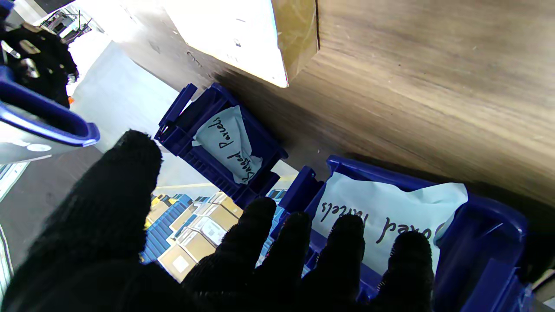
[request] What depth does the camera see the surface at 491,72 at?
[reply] around 12.2 cm
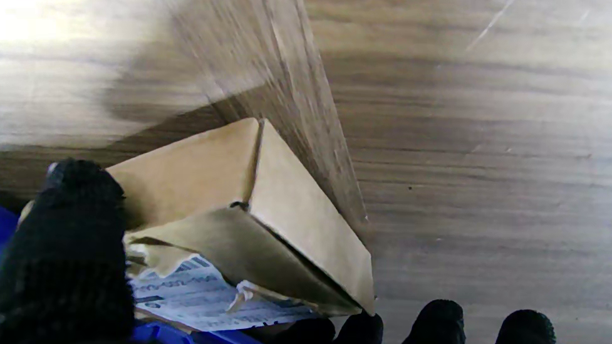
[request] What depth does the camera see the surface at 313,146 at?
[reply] around 12.1 cm
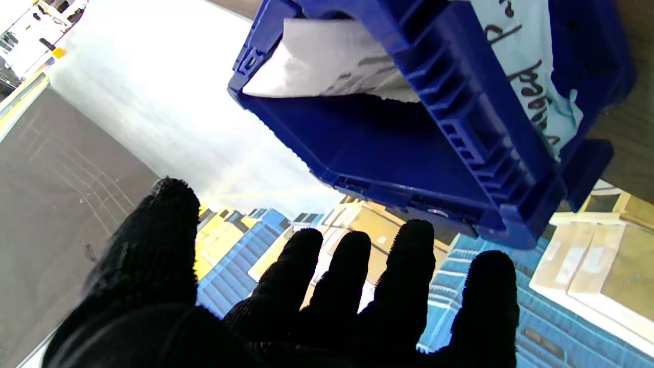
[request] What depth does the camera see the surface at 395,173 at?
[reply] around 26.8 cm
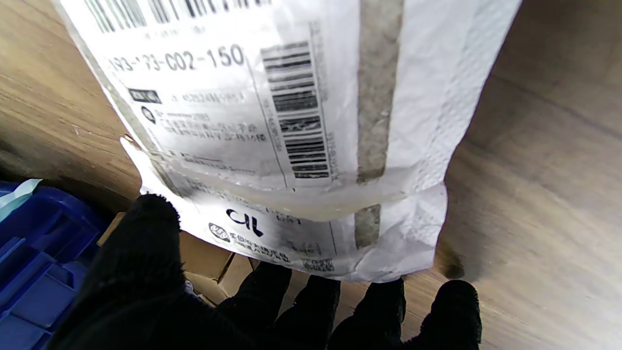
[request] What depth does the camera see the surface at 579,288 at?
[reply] around 11.5 cm
